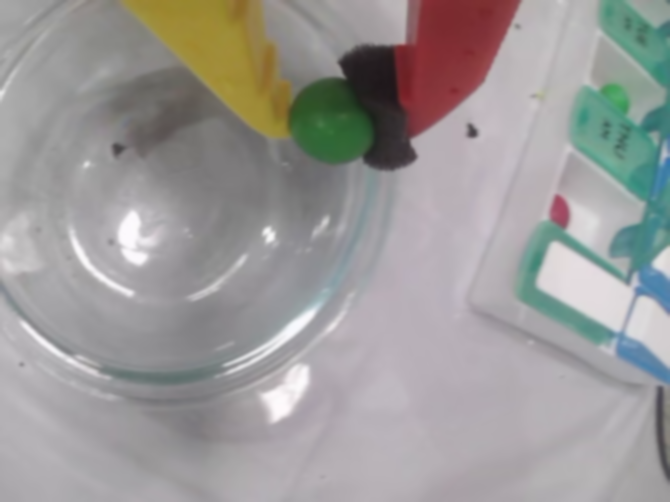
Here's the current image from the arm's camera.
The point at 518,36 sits 161 millimetres from the camera.
